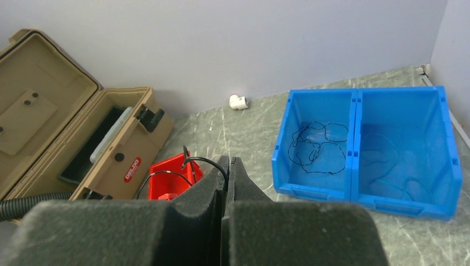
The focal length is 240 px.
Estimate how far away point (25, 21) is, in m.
0.649
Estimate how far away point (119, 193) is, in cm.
64.7
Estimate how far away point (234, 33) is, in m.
0.626
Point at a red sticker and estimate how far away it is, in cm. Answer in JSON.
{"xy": [137, 160], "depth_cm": 69.2}
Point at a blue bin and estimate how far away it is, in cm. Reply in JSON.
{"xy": [312, 156], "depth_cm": 58.6}
